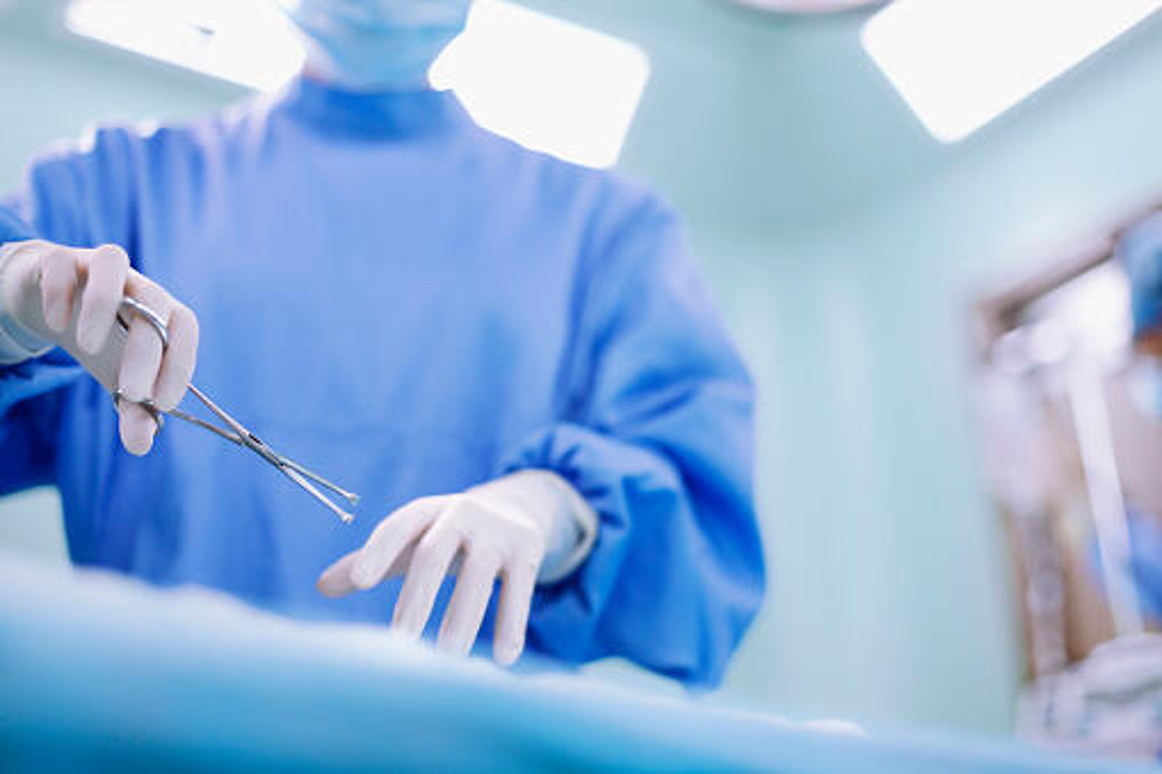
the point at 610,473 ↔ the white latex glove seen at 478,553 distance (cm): 15
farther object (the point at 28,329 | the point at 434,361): point at 434,361
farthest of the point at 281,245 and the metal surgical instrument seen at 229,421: point at 281,245
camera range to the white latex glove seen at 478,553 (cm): 93
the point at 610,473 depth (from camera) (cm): 105
